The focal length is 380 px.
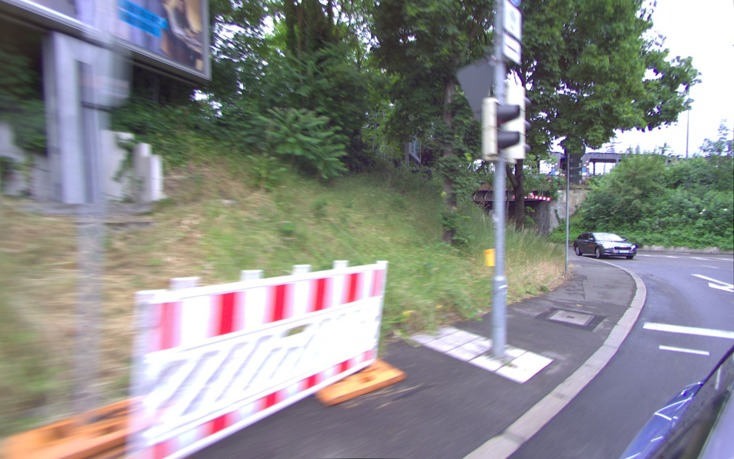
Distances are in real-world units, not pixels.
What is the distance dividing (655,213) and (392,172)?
26.1 m

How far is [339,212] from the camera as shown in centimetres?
832

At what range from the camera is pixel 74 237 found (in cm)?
506

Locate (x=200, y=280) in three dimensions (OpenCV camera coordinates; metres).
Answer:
(-2.05, 0.67, 4.82)

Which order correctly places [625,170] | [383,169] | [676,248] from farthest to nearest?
[625,170] > [676,248] > [383,169]

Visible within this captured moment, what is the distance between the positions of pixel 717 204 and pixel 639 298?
25.0 m

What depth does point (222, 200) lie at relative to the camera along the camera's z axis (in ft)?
23.0

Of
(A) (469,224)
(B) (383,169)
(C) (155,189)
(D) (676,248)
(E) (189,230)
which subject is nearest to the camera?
(E) (189,230)

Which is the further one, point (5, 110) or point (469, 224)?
point (469, 224)

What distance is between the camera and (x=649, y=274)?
12.7 meters

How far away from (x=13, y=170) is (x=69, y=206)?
49.3 inches

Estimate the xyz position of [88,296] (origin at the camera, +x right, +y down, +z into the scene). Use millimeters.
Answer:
(-2780, 693, 3856)

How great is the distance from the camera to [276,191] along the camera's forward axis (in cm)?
808

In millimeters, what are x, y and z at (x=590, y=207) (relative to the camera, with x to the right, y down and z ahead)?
(20265, -1536, 33757)

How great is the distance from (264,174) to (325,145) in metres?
2.26

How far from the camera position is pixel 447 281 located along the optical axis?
649cm

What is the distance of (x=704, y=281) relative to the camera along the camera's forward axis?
1087cm

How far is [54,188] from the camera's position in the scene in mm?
5881

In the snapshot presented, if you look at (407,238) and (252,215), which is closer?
(252,215)

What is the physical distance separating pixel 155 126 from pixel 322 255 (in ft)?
14.2

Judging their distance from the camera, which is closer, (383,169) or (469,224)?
(469,224)

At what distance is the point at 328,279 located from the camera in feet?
18.2

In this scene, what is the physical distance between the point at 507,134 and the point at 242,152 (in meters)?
6.40
